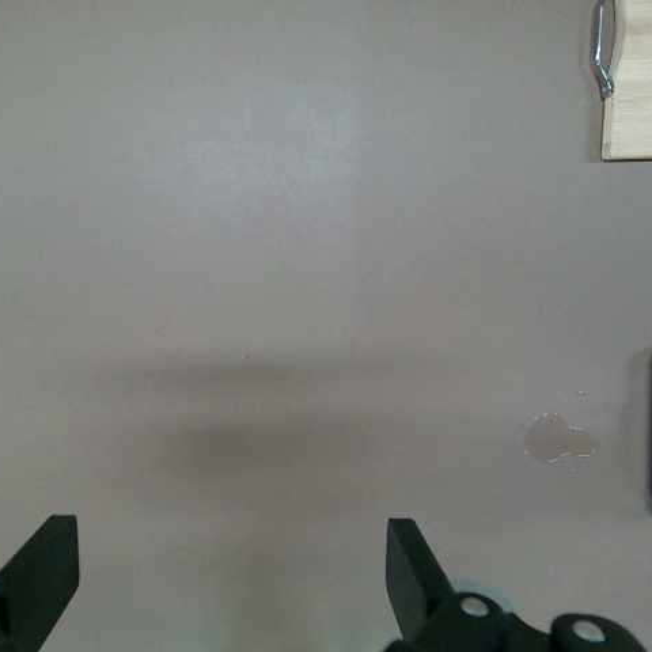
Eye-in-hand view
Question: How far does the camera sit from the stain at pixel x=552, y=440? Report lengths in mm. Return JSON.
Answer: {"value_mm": 594}

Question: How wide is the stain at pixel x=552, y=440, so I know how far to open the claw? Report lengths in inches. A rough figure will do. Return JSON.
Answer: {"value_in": 2}

